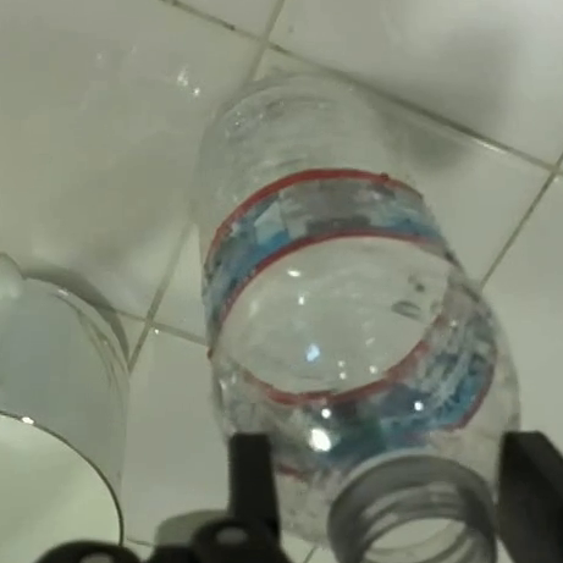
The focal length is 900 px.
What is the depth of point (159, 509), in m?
0.400
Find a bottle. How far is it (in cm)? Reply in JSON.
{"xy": [357, 345], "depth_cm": 17.2}
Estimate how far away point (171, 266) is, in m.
0.332
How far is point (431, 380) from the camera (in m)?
0.168
